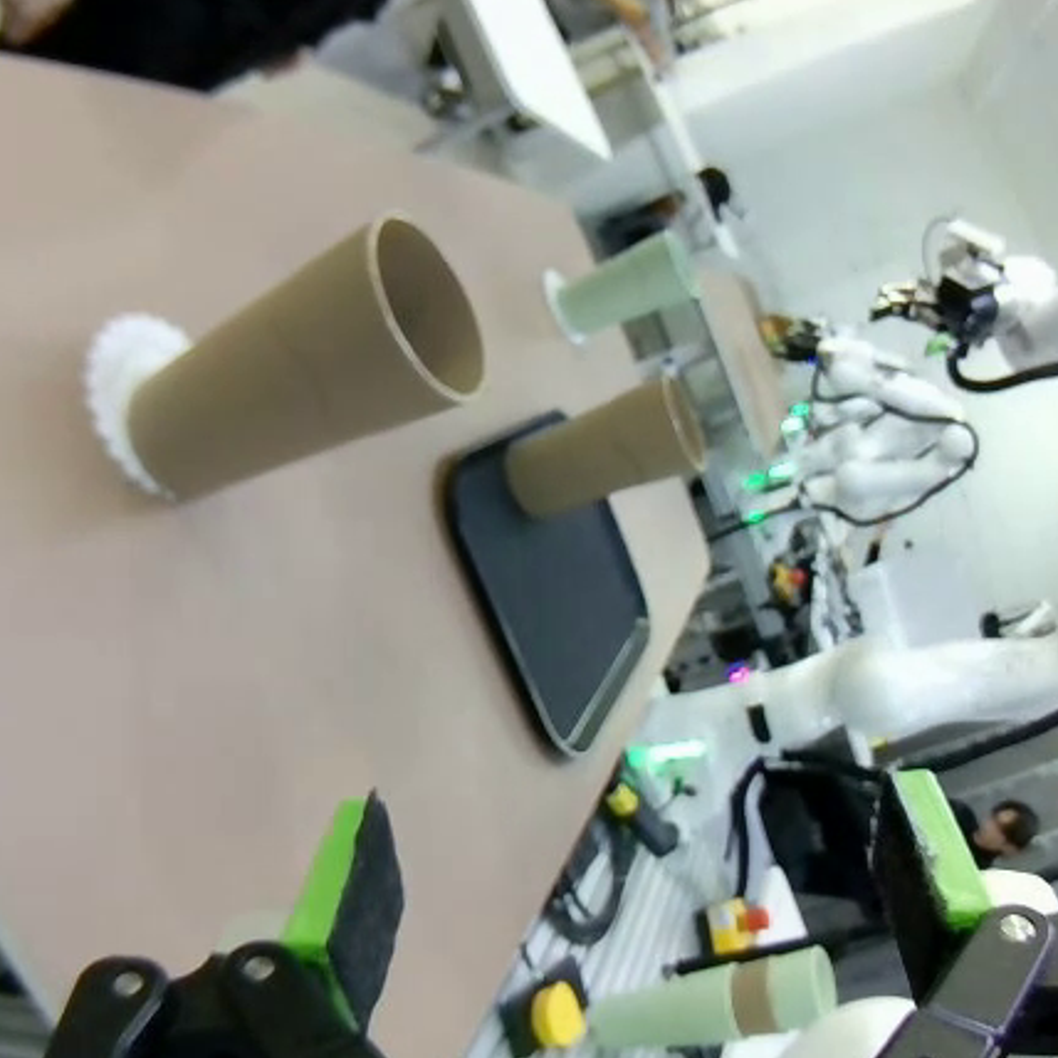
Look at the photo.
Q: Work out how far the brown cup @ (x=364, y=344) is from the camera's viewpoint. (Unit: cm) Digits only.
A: 34
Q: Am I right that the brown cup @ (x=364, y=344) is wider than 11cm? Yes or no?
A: No.
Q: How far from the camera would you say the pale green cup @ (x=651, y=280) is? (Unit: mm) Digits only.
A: 1017
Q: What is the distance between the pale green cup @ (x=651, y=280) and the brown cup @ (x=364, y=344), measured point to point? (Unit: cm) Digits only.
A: 73
